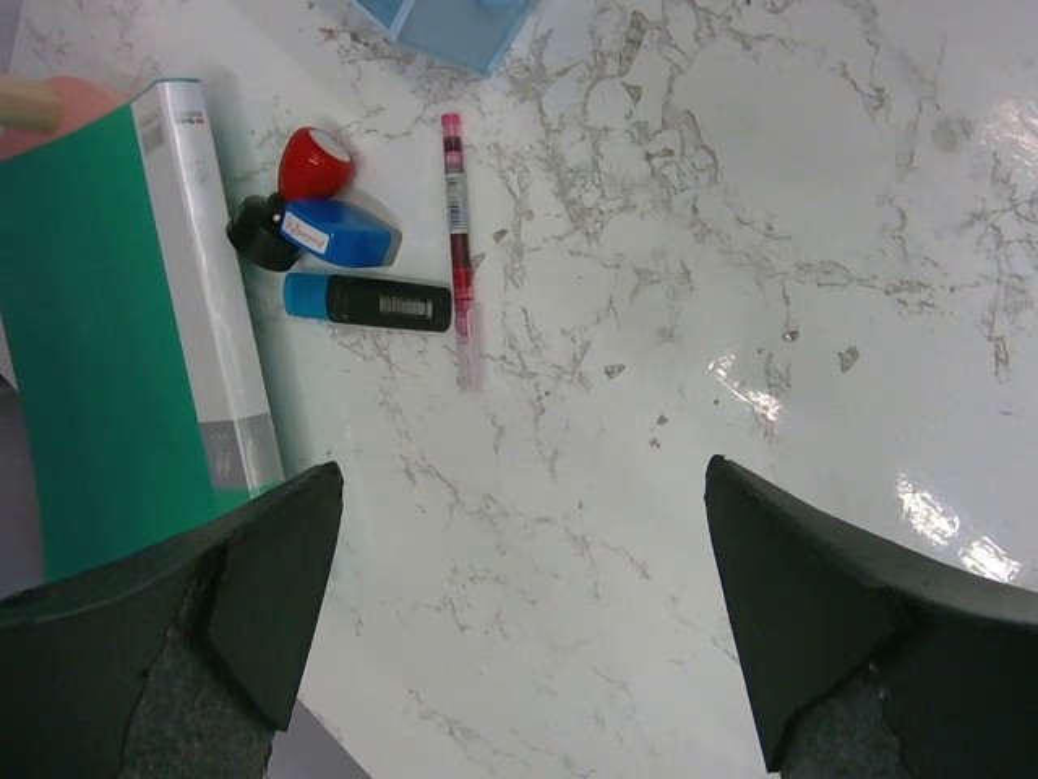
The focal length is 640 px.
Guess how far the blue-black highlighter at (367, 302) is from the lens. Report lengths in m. About 0.349 metres from the camera.
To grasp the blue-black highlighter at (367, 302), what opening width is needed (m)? That'd be about 0.026 metres.
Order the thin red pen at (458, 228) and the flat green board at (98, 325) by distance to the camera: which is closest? It looks like the thin red pen is nearer.
